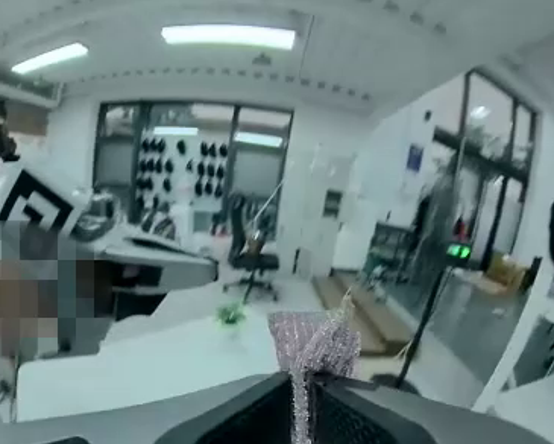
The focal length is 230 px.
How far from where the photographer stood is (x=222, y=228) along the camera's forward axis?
353.9cm

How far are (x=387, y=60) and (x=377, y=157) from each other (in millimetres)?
1544

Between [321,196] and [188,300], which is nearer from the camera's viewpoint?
[188,300]

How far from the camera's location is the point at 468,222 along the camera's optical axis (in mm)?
3657

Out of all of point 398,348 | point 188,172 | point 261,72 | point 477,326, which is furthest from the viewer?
point 188,172

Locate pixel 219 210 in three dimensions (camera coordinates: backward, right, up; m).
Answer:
(-3.760, -0.946, 0.196)

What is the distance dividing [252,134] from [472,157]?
13.644 feet

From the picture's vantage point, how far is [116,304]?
7.05 inches

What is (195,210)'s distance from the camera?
12.241ft

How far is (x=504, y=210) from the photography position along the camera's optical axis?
11.446ft

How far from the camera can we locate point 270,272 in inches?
127.51

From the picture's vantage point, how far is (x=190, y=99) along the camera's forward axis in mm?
3354

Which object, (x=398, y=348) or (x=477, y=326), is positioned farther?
(x=477, y=326)

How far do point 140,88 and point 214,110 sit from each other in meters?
1.231

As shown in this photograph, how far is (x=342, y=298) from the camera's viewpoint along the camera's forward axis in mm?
2538

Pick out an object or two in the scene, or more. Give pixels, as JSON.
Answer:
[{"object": "scrubber", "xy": [305, 353]}]

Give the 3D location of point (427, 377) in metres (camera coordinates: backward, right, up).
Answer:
(-1.205, 1.090, -1.107)

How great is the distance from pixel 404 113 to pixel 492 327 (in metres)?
3.479
